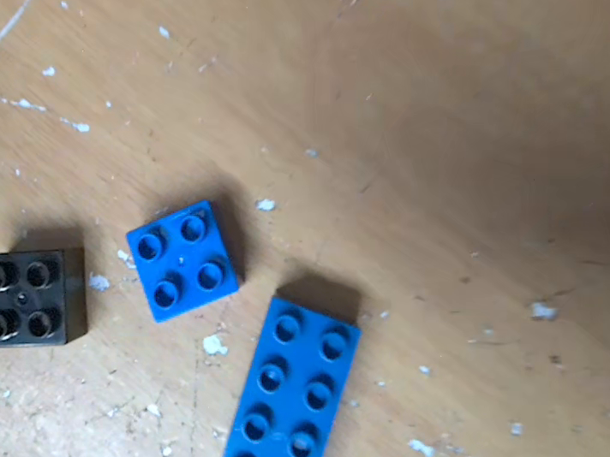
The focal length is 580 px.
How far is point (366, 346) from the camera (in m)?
0.208
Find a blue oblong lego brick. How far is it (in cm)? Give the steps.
Location: (290, 396)
Endpoints: (240, 394), (334, 424)
Size in the image = sqrt((334 - 240)**2 + (424 - 394)**2) = 99 px
True size ~ 3.2 cm
Depth = focal length * true size / size in the image = 580 * 3.2 / 99 = 18.7 cm
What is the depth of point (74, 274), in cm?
21.4
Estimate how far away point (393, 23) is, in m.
0.210
